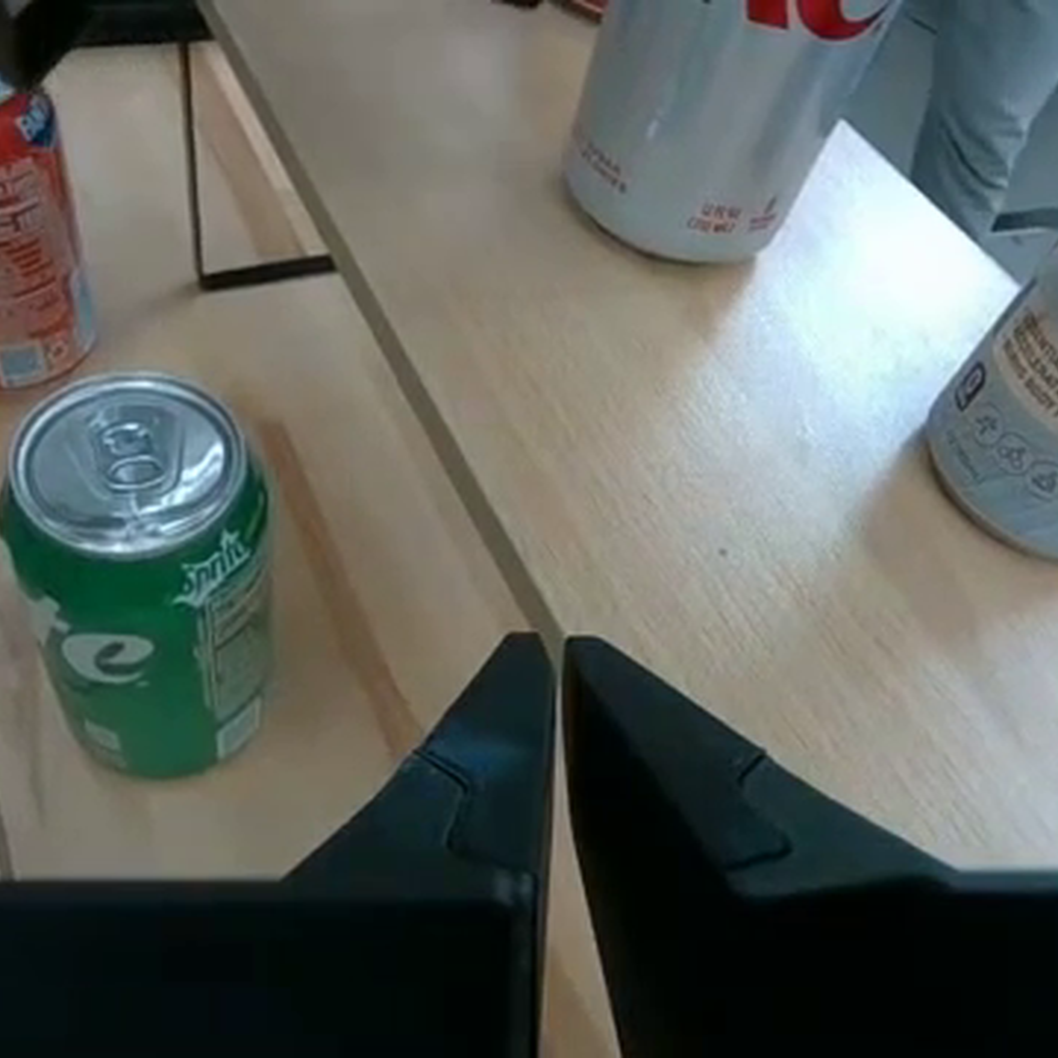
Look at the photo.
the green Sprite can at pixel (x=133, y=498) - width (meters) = 0.057
